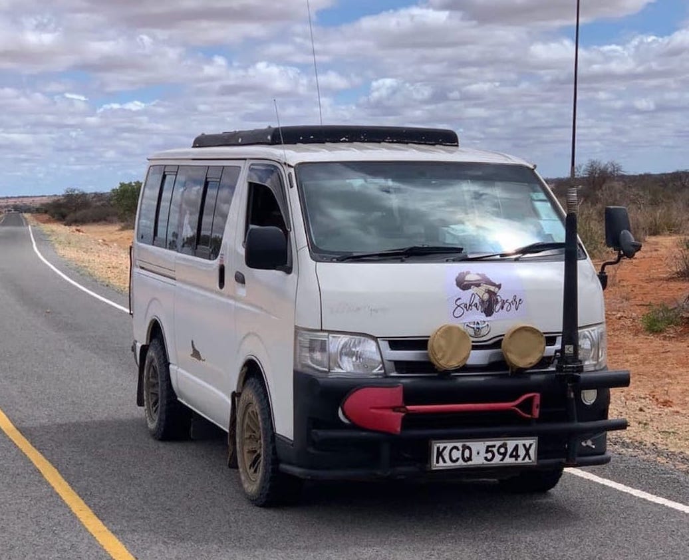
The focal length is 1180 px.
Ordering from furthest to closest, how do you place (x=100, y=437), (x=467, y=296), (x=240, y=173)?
(x=100, y=437) → (x=240, y=173) → (x=467, y=296)

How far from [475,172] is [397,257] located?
1.00m

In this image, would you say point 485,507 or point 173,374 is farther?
point 173,374

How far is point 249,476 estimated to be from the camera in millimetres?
6855

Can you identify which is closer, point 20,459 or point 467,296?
point 467,296

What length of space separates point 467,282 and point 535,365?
570mm

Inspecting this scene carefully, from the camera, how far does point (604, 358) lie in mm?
6469

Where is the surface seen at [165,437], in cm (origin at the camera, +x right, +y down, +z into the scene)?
(-132, 117, 877)

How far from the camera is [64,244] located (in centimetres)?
4444

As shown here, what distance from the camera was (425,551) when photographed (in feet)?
19.1

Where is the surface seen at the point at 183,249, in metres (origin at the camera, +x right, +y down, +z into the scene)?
(-1.12, -0.21, 8.27)

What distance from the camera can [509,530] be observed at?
6.25m

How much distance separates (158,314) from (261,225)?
2140mm

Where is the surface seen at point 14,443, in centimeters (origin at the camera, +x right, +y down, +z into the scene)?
(-239, 119, 859)

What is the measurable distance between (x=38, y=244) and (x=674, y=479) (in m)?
39.2

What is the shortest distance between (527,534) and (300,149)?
262 centimetres

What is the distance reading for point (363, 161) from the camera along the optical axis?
6.88 meters

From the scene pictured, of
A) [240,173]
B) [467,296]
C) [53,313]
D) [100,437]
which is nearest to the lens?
[467,296]

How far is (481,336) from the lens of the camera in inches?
239

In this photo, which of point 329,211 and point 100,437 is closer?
point 329,211

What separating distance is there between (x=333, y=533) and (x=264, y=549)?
17.7 inches

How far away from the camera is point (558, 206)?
6.99 meters

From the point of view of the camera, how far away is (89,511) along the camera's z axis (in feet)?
21.7
